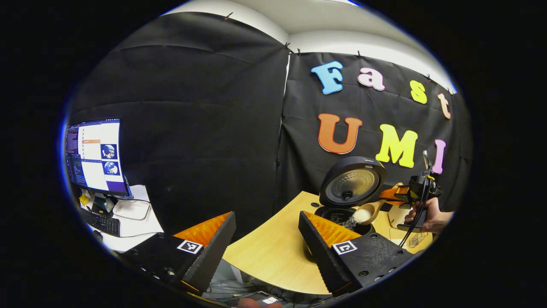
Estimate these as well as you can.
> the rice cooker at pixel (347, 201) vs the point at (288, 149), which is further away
point at (288, 149)
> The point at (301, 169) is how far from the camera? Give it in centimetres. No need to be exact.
103
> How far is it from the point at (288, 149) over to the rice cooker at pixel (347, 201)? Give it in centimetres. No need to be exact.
68
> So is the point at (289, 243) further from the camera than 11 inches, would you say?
Yes.
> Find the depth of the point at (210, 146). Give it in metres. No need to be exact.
0.67
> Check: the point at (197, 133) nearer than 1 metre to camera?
Yes.
